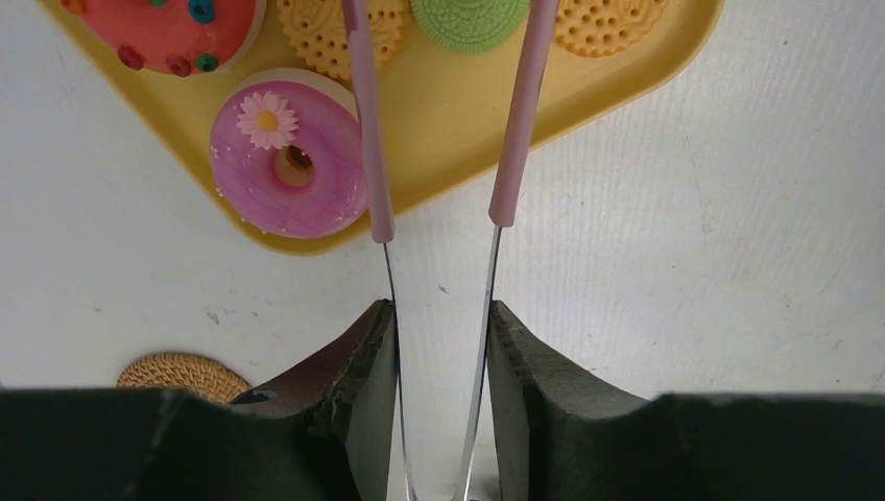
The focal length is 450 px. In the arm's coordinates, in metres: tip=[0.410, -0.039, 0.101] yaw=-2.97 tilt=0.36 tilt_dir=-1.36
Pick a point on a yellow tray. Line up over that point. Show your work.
Yellow tray: pixel (447, 89)
Going straight down, the gripper lands at: (448, 209)
Error right in the image ≈ 0.000 m
Error up in the image ≈ 0.057 m
Image right, in the arm's axes = (cos(yaw), sin(yaw)) = (cos(-2.97), sin(-2.97)) = (-0.985, -0.171)
Image up, in the arm's axes = (-sin(yaw), cos(yaw)) = (0.171, -0.985)
Move = error right × image right + error up × image up = 0.000 × (-0.985, -0.171) + 0.057 × (0.171, -0.985) = (0.010, -0.056) m
Target = tip + move = (0.410, -0.039) + (0.010, -0.056) = (0.420, -0.095) m
Distance to move = √(0.010² + (-0.056)²) = 0.057 m
Already lined up (within 0.02 m)? 0.057 ≥ 0.02, so no
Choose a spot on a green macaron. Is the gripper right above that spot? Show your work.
Green macaron: pixel (469, 25)
Going straight down, the gripper lands at: (448, 209)
Error right in the image ≈ 0.008 m
Error up in the image ≈ 0.082 m
Image right, in the arm's axes = (cos(yaw), sin(yaw)) = (cos(-2.97), sin(-2.97)) = (-0.985, -0.171)
Image up, in the arm's axes = (-sin(yaw), cos(yaw)) = (0.171, -0.985)
Move = error right × image right + error up × image up = 0.008 × (-0.985, -0.171) + 0.082 × (0.171, -0.985) = (0.006, -0.082) m
Target = tip + move = (0.410, -0.039) + (0.006, -0.082) = (0.416, -0.121) m
Distance to move = √(0.006² + (-0.082)²) = 0.082 m
Lined up (within 0.02 m)? 0.082 ≥ 0.02, so no
